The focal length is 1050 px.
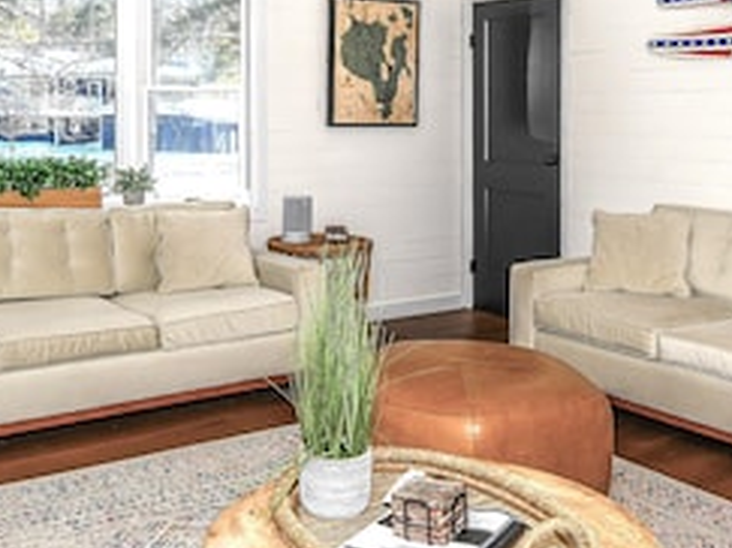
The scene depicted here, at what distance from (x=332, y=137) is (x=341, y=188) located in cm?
33

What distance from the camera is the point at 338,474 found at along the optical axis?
7.41 ft

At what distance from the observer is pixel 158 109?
5967mm

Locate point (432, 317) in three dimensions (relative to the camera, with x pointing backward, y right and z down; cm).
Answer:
(-698, 43, 29)

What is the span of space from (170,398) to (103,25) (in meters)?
2.28

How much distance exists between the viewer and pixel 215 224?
533 cm

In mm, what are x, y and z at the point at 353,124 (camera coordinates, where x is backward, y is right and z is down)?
(-6670, -84, -942)

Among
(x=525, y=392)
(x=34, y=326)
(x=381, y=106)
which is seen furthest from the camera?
(x=381, y=106)

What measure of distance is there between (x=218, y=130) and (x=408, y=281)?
168cm

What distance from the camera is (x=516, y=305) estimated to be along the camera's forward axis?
531 cm

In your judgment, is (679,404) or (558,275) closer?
(679,404)

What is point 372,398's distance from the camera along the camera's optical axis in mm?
2270

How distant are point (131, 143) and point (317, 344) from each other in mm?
3963

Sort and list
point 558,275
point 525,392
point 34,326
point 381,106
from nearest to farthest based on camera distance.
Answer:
point 525,392, point 34,326, point 558,275, point 381,106

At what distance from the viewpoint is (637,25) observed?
592 centimetres

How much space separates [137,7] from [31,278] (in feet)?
5.98

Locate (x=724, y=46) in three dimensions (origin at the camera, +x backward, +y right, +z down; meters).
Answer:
(-5.40, 1.80, -1.14)

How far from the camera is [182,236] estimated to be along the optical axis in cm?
519

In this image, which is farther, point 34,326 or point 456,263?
point 456,263

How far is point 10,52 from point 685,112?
11.7 ft

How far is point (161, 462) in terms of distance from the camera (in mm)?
4055

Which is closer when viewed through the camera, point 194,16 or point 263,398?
point 263,398

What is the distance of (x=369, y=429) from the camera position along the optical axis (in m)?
2.30
